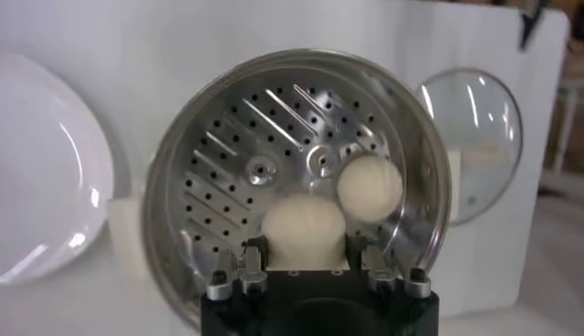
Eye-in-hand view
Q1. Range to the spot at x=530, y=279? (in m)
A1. 0.765 meters.

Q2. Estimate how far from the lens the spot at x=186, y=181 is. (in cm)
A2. Estimated at 31.7 centimeters.

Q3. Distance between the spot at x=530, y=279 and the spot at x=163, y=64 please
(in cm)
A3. Close to 96.3 centimeters.

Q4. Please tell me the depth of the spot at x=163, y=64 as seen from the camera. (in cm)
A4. Its depth is about 42.0 centimeters.

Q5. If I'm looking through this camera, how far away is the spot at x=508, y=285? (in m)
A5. About 0.652 meters from the camera.

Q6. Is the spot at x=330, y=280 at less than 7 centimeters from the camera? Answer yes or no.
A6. No

